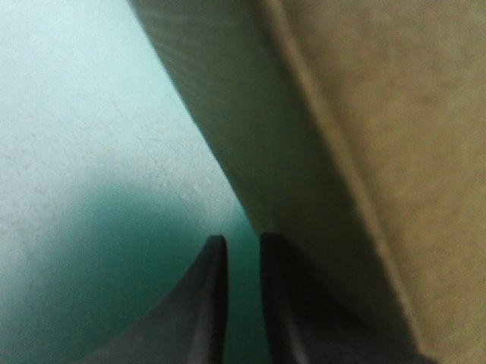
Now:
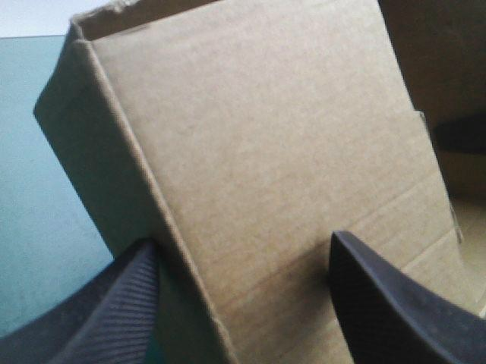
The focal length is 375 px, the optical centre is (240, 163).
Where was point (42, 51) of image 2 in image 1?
out of view
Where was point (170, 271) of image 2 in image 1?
moved
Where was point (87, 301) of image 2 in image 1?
on the gripper
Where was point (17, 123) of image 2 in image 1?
out of view
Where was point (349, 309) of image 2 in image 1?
on the gripper
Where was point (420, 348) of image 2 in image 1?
on the gripper
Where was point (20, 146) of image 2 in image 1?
out of view
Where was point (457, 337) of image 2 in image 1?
on the gripper
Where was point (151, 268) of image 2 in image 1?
on the gripper
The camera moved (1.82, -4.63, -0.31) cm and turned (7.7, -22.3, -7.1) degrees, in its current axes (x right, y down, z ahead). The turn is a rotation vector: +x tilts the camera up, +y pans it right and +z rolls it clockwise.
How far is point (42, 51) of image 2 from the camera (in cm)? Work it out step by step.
Match in image 1: out of view, so can't triangulate
Estimated depth ≈ 49.1 cm
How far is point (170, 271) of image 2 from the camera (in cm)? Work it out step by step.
Match in image 1: it moved, so can't triangulate
Estimated depth ≈ 11.8 cm
